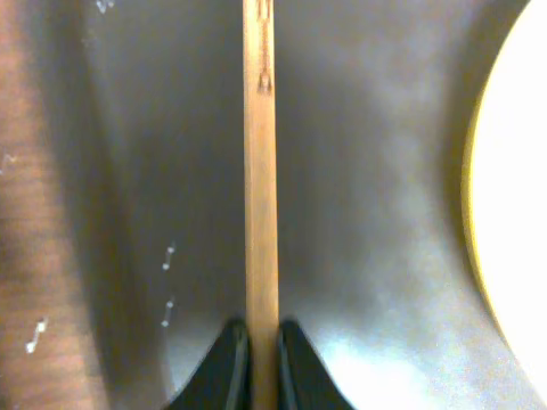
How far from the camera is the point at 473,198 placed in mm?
111

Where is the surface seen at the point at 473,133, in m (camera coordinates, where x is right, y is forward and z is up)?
(0.062, 0.115, 0.022)

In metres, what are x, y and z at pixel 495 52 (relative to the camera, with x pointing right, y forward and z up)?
(0.071, 0.120, 0.049)

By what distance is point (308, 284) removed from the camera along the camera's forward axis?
0.368ft

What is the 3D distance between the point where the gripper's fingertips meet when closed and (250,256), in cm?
2.4

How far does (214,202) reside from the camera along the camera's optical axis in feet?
0.365

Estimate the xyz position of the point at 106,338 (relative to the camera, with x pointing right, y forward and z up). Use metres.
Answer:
(-0.049, 0.107, -0.039)

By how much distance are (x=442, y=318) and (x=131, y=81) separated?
119 millimetres

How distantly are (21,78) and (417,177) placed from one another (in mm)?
124

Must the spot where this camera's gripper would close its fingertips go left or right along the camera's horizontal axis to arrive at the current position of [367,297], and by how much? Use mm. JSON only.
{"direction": "right", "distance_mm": 32}

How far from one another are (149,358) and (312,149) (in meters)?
0.079

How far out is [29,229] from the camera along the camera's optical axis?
106 millimetres

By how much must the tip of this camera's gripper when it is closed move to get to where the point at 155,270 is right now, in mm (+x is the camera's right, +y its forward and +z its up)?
(-32, 14, 14)

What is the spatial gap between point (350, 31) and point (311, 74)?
1.9 centimetres

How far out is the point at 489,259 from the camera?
0.360 feet

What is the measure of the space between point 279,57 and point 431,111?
1.99 inches

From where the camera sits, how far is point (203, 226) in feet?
0.363

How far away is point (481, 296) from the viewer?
0.115m

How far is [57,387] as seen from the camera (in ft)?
0.344

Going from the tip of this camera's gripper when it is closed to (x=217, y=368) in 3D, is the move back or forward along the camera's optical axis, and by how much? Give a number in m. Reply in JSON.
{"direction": "back", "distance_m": 0.029}

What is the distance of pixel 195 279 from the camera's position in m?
0.110

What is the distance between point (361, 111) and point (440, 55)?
32 mm
